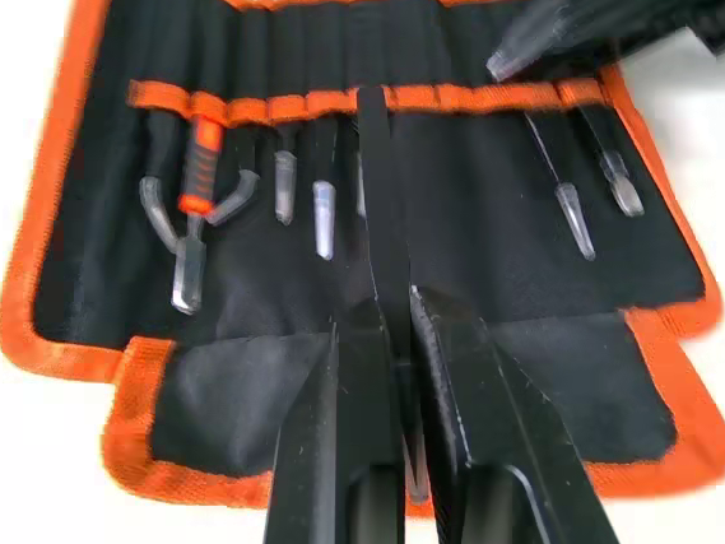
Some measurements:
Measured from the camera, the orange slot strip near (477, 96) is 7.1 inches away.
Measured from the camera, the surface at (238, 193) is 6.5 inches away.
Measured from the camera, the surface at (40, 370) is 5.2 inches away.
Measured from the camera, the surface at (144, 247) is 6.0 inches away.
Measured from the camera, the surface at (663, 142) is 6.9 inches away.
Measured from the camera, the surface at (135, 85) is 6.7 inches away.
